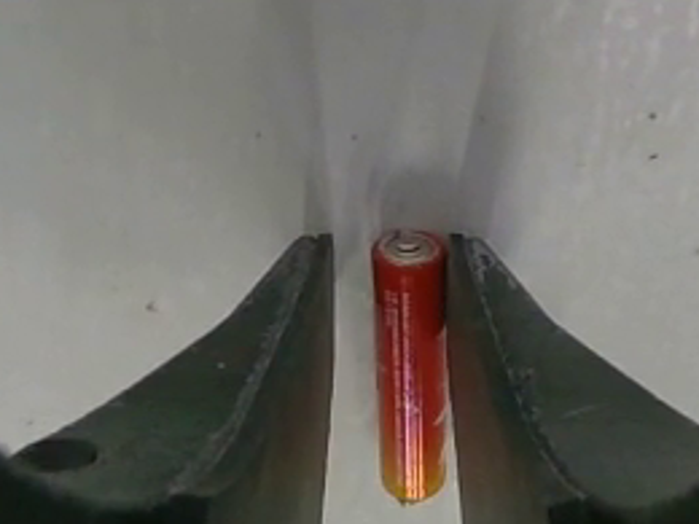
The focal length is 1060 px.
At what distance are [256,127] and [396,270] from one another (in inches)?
1.08

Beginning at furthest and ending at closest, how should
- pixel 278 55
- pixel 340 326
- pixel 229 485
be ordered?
pixel 340 326 > pixel 278 55 > pixel 229 485

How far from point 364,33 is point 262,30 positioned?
13 mm

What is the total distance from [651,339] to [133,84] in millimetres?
84

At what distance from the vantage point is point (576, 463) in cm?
7.4

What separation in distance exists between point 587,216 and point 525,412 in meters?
0.07

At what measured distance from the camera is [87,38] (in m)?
0.14

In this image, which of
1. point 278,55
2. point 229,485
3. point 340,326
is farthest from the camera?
point 340,326

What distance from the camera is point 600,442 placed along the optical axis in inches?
3.14

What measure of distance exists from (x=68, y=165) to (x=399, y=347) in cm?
5.4

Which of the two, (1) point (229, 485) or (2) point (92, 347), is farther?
(2) point (92, 347)

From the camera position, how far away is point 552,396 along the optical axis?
91 mm

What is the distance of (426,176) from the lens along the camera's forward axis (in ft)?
0.48

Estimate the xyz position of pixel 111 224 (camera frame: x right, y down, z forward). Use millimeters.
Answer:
(-34, -6, 154)

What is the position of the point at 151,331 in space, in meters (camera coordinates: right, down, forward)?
(-0.030, 0.010, 0.164)

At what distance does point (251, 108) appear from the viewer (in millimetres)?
142

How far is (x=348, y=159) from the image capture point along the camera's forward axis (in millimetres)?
145

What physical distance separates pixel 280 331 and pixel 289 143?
44 mm

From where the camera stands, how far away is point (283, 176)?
0.484ft

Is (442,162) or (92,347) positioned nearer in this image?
(442,162)

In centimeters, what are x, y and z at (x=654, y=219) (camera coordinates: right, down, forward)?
(4.3, -0.6, 14.7)

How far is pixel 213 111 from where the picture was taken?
0.468ft

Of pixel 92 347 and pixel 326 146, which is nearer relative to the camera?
pixel 326 146
